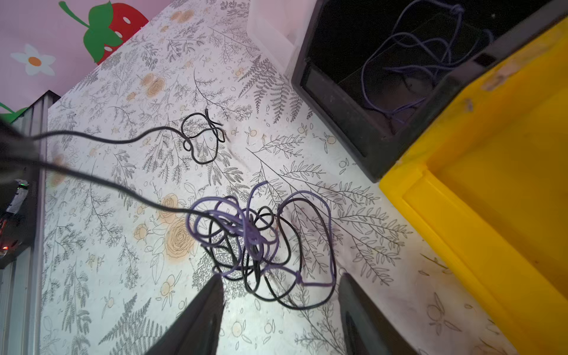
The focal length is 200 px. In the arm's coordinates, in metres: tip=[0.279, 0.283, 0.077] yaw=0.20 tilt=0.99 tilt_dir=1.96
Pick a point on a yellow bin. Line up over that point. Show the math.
Yellow bin: pixel (476, 184)
Going straight down, the gripper lands at: (305, 288)
Gap right in the picture ≈ 0.124 m
Gap up in the picture ≈ 0.060 m
Picture right, in the arm's axes = (cos(yaw), sin(yaw)) = (cos(0.20), sin(0.20)) = (0.980, 0.199)
Picture up, in the arm's axes = (-sin(yaw), cos(yaw)) = (-0.199, 0.980)
Move = gap right × picture right + gap up × picture up = 0.124 × (0.980, 0.199) + 0.060 × (-0.199, 0.980) = (0.110, 0.083) m
Goal = tip + move = (0.279, 0.283) + (0.110, 0.083) = (0.389, 0.366) m
Length of the move = √(0.110² + 0.083²) = 0.138 m
Lined up before moving (within 0.02 m)? 0.138 ≥ 0.02, so no
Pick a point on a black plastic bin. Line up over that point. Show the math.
Black plastic bin: pixel (350, 27)
Going straight down, the gripper lands at: (305, 288)
Gap right in the picture ≈ 0.059 m
Gap up in the picture ≈ 0.184 m
Picture right, in the arm's axes = (cos(yaw), sin(yaw)) = (cos(0.20), sin(0.20)) = (0.980, 0.199)
Picture up, in the arm's axes = (-sin(yaw), cos(yaw)) = (-0.199, 0.980)
Move = gap right × picture right + gap up × picture up = 0.059 × (0.980, 0.199) + 0.184 × (-0.199, 0.980) = (0.021, 0.192) m
Goal = tip + move = (0.279, 0.283) + (0.021, 0.192) = (0.300, 0.475) m
Length of the move = √(0.021² + 0.192²) = 0.193 m
Lined up before moving (within 0.02 m)? 0.193 ≥ 0.02, so no
